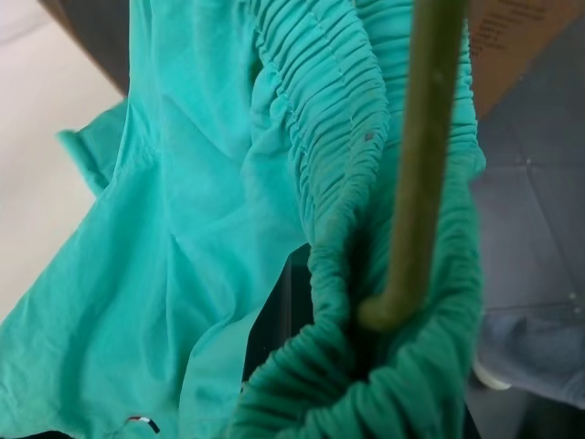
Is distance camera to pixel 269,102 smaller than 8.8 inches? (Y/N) Y.
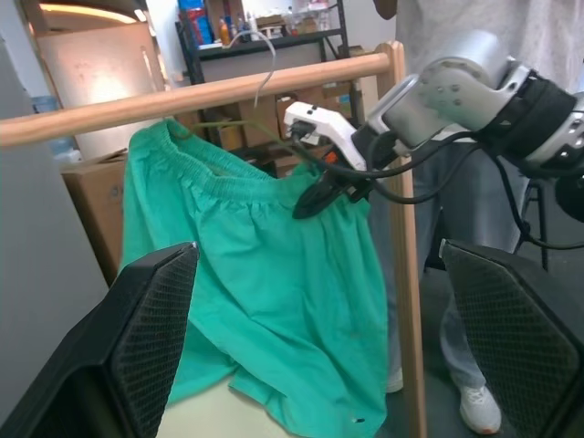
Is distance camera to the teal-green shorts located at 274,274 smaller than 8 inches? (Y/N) N.
